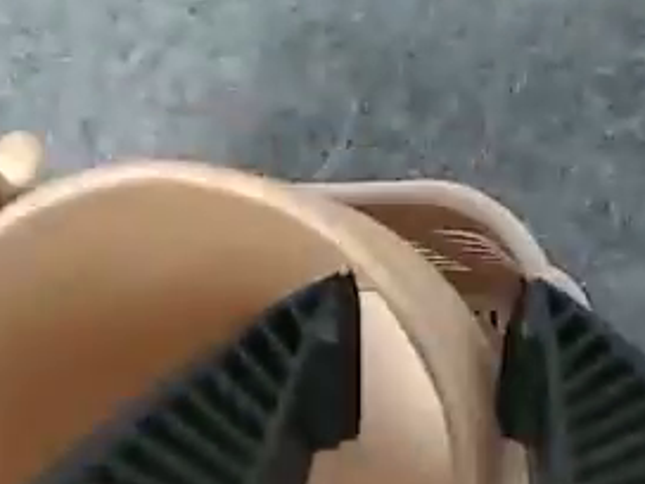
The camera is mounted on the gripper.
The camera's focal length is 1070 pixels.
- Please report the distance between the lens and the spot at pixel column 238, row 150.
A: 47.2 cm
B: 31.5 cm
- B
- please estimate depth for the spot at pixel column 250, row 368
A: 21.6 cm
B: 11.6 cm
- B
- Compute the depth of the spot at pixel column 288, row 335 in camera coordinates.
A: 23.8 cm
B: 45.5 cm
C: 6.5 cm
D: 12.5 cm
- D
